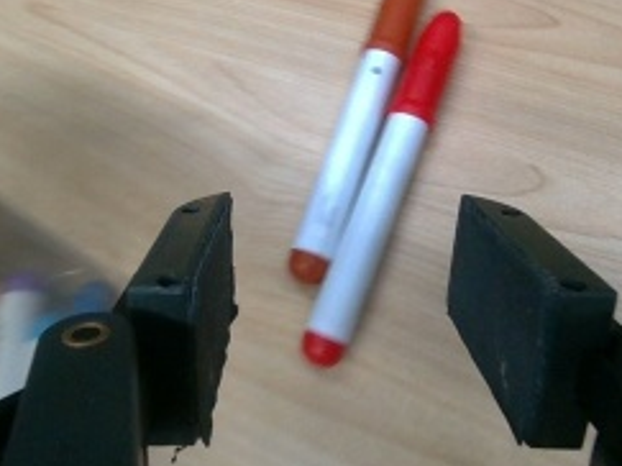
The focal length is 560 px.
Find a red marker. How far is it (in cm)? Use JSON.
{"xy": [336, 313], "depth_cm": 17.9}
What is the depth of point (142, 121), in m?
0.241
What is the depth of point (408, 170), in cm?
19.3
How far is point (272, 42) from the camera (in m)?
0.238
